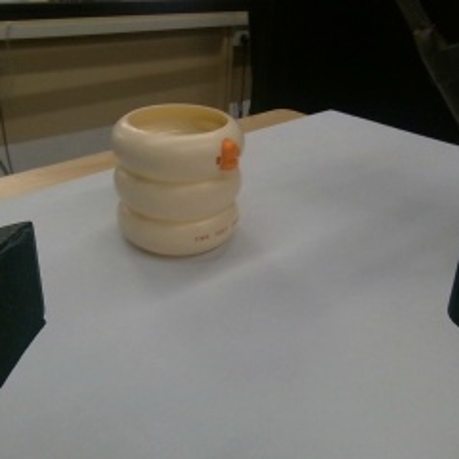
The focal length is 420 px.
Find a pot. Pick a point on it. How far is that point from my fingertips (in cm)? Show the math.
Where the fingertips would meet: at (235, 257), depth ≈ 11.4 cm
Pot: at (178, 176), depth ≈ 29.2 cm
Forward = object depth - fingertip depth = 29.2 - 11.4 = 17.8 cm
Right of the fingertips ≈ -2.5 cm
Down from the fingertips ≈ -4.4 cm
Straight-line distance = sqrt(forward^2 + right^2 + down^2) = sqrt(17.8^2 + (-2.5)^2 + (-4.4)^2) = 18.5 cm
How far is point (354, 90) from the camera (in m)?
1.39
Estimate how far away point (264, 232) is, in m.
0.37
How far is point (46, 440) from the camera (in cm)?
20.1
